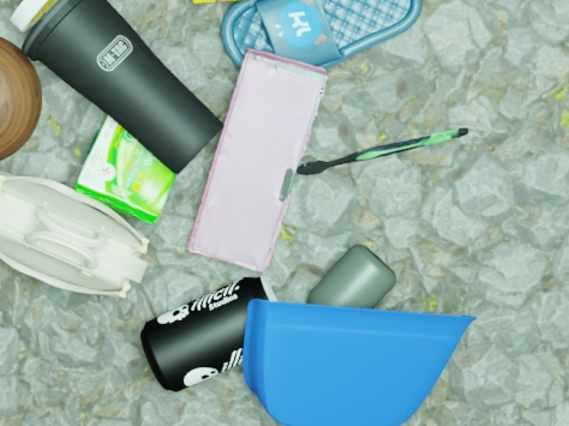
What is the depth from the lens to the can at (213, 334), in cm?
117.3
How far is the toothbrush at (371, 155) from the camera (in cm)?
118.2
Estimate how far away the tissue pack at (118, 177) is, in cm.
116.7
